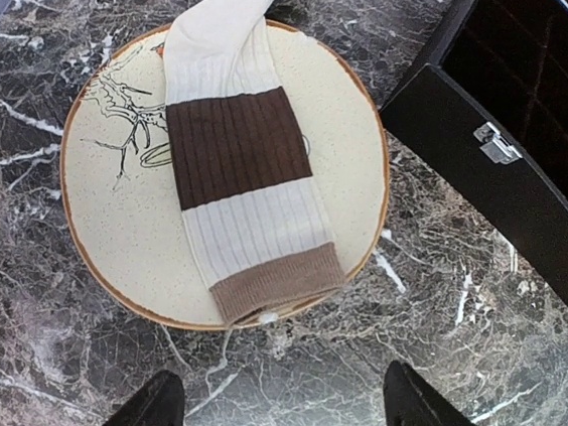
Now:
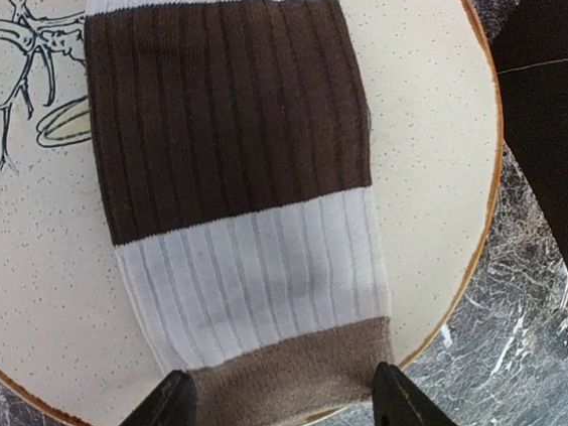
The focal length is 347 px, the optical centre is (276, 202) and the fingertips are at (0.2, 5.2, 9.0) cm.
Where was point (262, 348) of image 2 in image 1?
[261, 263]
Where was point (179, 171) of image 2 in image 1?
[214, 173]
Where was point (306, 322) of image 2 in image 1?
[286, 249]
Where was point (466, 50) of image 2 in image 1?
[356, 99]
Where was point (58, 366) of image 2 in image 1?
[143, 281]
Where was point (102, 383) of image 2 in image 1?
[168, 292]
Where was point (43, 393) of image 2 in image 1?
[132, 296]
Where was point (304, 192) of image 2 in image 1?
[276, 180]
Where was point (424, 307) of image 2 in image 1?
[358, 240]
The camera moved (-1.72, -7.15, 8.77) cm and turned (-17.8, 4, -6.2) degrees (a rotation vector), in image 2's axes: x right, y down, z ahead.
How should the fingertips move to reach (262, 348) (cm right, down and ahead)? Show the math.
Match in image 1: (261, 263)
Lens distortion: small
With the camera's turn undone = (261, 263) rotated by (17.8, -4, 6.2) degrees = (236, 151)
Shift in y = 151 - 348 = -197 px
Pixels from centre = 151 - 202 = -51 px
Depth = (focal length · move down - pixels from centre · move ahead) / shift = (347 · (-7.15) - (-51) · 8.77) / (-197) = (-2481.05 - (-447.27)) / (-197) = -2033.78 / (-197) = 10.3 cm
Right of the camera ≈ -0.4 cm
Down from the camera ≈ 4.6 cm
From the fingertips = (right, down, depth) - fingertips = (-0.4, 4.6, 10.3) - (0.2, 5.2, 9.0) = (-0.6, -0.6, 1.3) cm
Would the fingertips close on that exact spot? maybe
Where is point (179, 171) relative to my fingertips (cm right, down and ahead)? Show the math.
Match in image 1: (214, 173)
Lens distortion: small
With the camera's turn undone = (214, 173) rotated by (17.8, -4, 6.2) degrees = (192, 48)
Shift in y = 48 - 171 = -123 px
Pixels from centre = 48 - 202 = -154 px
Depth = (focal length · move down - pixels from centre · move ahead) / shift = (347 · (-7.15) - (-154) · 8.77) / (-123) = (-2481.05 - (-1350.58)) / (-123) = -1130.47 / (-123) = 9.2 cm
Right of the camera = (x - centre x) · depth / focal length = (179 - 276) · 9.2 / 347 = -2.6 cm
Down from the camera = (y - centre y) · depth / focal length = (171 - 202) · 9.2 / 347 = -0.8 cm
From the fingertips = (right, down, depth) - fingertips = (-2.6, -0.8, 9.2) - (0.2, 5.2, 9.0) = (-2.8, -6.0, 0.2) cm
Would the fingertips close on that exact spot? no
